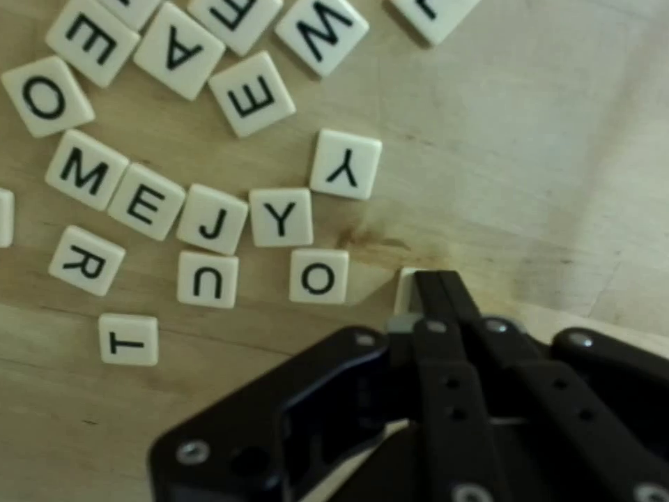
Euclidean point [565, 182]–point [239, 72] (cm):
10.5
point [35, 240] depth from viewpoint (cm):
16.4
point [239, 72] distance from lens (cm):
14.1
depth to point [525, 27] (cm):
14.2
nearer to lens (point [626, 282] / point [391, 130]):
point [391, 130]
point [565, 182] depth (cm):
16.1
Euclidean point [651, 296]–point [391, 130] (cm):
11.1
